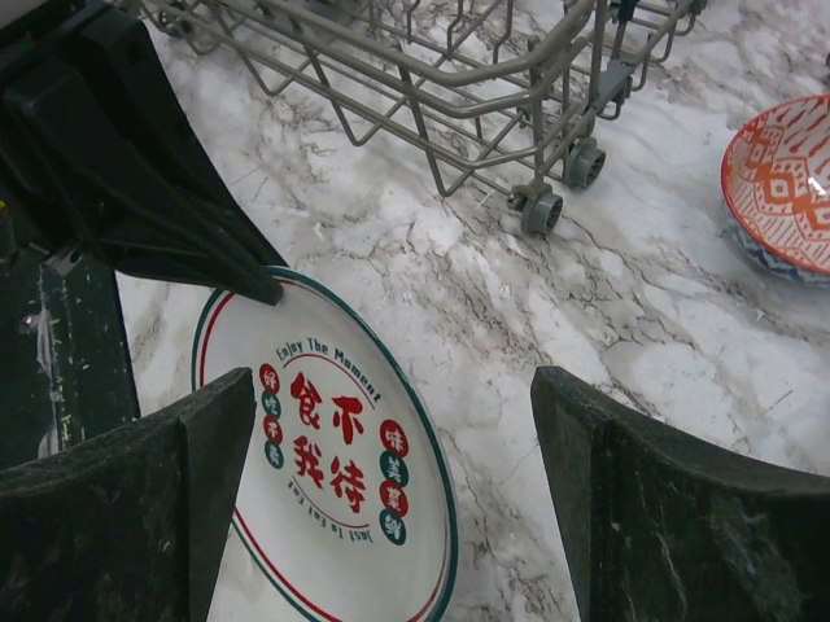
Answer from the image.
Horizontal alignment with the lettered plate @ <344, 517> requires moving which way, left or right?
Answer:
Looks like left.
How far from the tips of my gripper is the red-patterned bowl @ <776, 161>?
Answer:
30.4 cm away.
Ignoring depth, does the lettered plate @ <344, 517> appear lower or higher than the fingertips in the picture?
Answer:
In the picture, the lettered plate @ <344, 517> appears lower than the fingertips.
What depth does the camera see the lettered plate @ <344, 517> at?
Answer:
Depth: 27.4 cm.
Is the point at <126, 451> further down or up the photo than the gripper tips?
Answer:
The point at <126, 451> is further down in the photo.
